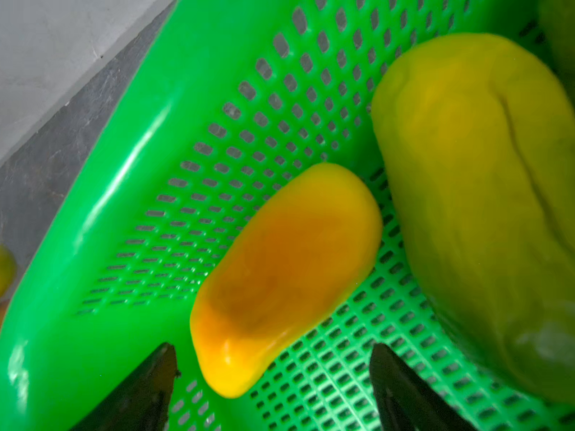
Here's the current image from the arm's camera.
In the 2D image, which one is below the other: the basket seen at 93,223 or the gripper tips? In the 2D image, the gripper tips are below the basket seen at 93,223.
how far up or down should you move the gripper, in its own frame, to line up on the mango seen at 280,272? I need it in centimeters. It's 2.9 centimeters up.
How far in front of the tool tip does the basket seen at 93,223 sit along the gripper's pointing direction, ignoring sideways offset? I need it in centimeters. Close to 0.7 centimeters.
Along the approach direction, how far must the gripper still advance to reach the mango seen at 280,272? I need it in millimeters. Around 11 millimeters to go.
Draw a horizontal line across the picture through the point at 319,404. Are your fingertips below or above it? In the picture, the fingertips are above the point at 319,404.
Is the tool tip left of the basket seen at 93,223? No.
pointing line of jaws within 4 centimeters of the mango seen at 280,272 Yes.
